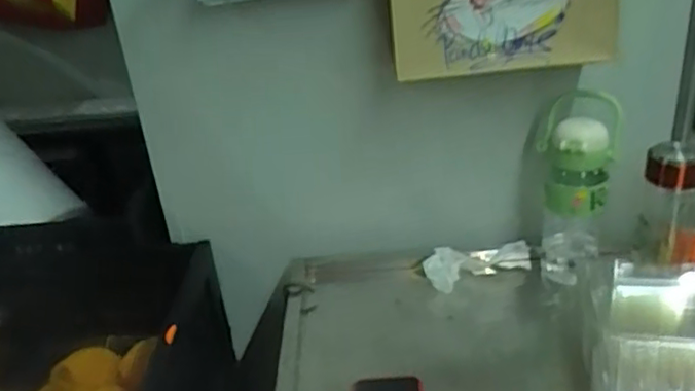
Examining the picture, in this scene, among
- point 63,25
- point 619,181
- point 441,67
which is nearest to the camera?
point 441,67

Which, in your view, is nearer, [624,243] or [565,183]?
[565,183]

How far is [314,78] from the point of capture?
0.992m

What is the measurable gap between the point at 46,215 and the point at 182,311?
278 millimetres

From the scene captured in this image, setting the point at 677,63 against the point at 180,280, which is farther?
the point at 180,280

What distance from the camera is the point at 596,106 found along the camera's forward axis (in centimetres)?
85.4

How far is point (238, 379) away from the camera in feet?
3.111

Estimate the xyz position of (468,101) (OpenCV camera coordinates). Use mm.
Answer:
(157, -122, 848)

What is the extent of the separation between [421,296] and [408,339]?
0.281 ft

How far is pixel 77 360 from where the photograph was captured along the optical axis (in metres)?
0.925

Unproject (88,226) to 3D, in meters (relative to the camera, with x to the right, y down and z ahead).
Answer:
(-0.371, 0.045, 0.934)

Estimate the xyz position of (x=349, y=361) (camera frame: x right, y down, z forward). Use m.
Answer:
(0.002, 0.209, 0.819)

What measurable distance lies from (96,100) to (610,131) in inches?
37.00

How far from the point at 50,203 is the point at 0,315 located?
0.194 meters

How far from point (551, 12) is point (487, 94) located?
0.128m

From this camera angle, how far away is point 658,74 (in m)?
0.822

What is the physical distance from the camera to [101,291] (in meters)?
0.926

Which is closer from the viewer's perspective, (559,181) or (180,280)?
(559,181)

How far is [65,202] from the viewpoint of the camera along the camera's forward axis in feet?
3.433

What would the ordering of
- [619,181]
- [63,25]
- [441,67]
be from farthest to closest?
[63,25] > [619,181] > [441,67]

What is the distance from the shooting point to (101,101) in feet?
4.107

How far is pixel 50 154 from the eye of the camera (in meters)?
1.274

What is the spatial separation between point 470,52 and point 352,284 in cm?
37.7
